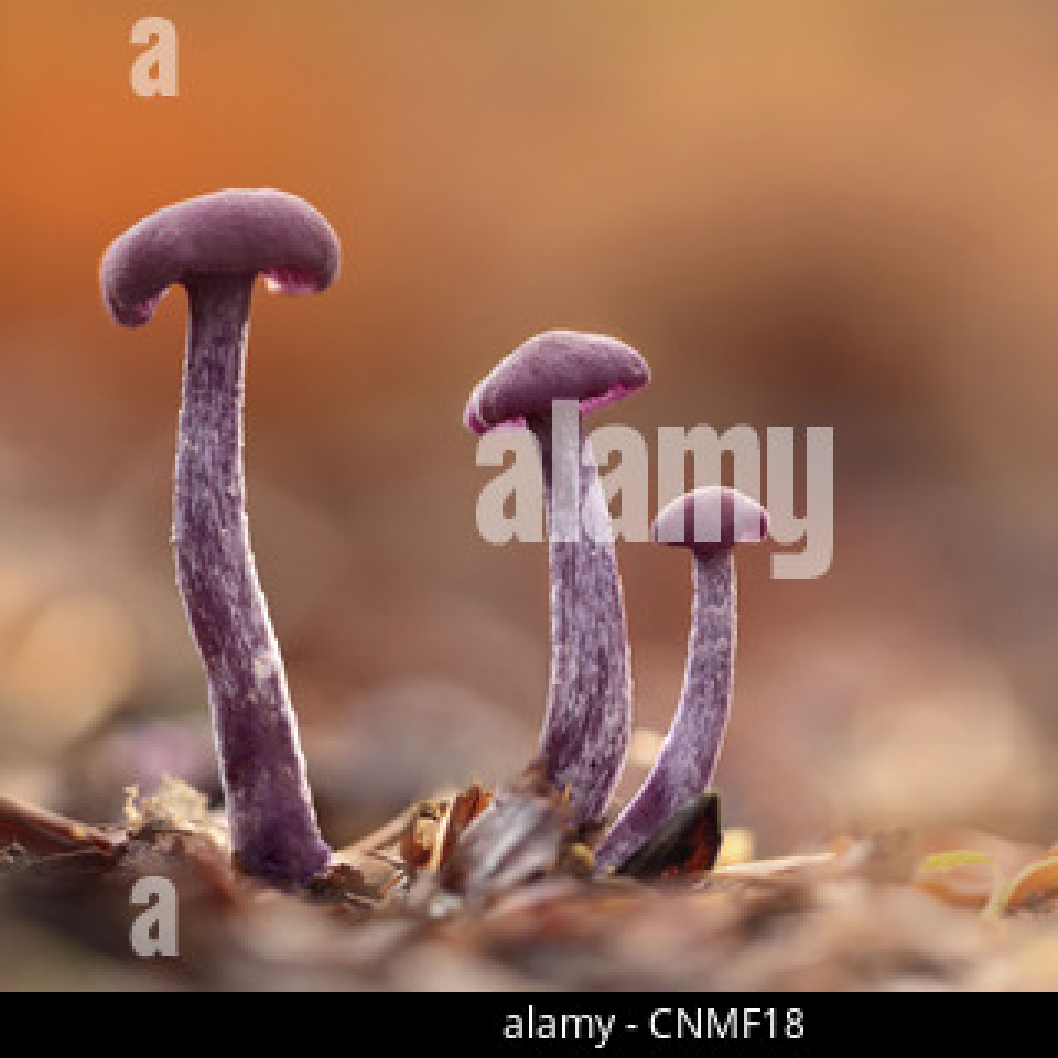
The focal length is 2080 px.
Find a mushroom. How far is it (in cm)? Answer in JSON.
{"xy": [216, 494], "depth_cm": 21.5}
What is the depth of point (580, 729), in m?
0.218
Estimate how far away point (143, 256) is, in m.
0.206
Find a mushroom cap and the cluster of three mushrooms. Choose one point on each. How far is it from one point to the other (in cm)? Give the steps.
Mushroom cap: at (219, 249), depth: about 20.5 cm
Cluster of three mushrooms: at (580, 560), depth: about 22.1 cm
Gap in the image plane: about 4.7 cm
Depth gap = 22.1 - 20.5 = 1.6 cm
Straight-line distance = sqrt(gap in the image plane^2 + depth gap^2) = sqrt(4.7^2 + 1.6^2) = 5.0 cm
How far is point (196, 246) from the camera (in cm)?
20.5
